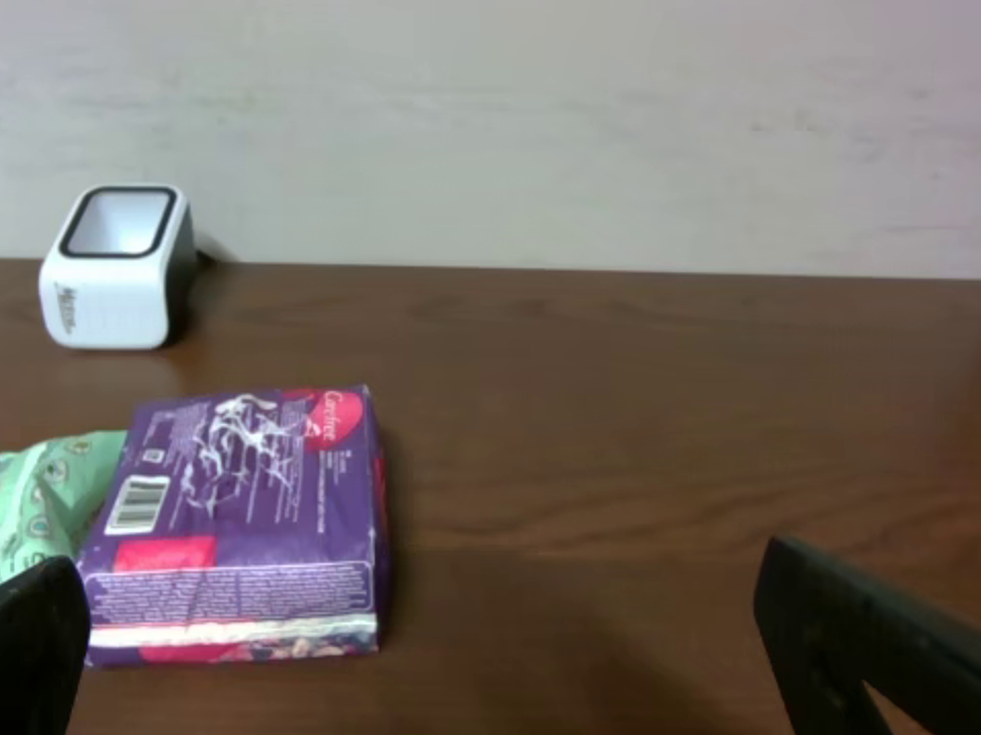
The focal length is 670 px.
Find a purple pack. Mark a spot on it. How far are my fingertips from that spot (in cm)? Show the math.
Where the fingertips would meet: pixel (406, 610), depth ≈ 9.5 cm
Purple pack: pixel (234, 551), depth ≈ 24.6 cm
Ahead = object depth − fingertip depth = 24.6 − 9.5 = 15.1 cm
Right of the fingertips ≈ -6.4 cm
Down from the fingertips ≈ 3.4 cm
Total distance = √(ahead² + right² + down²) = √(15.1² + (-6.4)² + 3.4²) = 16.7 cm
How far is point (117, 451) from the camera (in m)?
0.32
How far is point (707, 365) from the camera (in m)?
0.47
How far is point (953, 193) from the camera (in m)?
0.56
